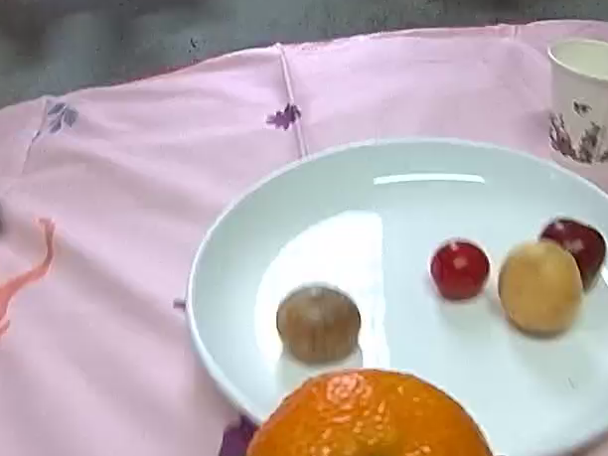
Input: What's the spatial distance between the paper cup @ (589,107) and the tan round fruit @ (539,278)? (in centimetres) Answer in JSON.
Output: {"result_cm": 17.0}
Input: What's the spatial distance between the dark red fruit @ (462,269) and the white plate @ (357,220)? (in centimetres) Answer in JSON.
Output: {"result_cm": 9.2}
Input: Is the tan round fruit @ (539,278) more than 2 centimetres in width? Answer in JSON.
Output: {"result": true}
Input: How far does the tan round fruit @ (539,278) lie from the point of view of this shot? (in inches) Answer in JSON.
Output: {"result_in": 11.4}
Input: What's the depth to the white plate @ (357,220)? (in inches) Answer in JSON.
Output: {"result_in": 15.1}
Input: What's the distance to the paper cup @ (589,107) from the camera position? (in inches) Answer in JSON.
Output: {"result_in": 15.1}
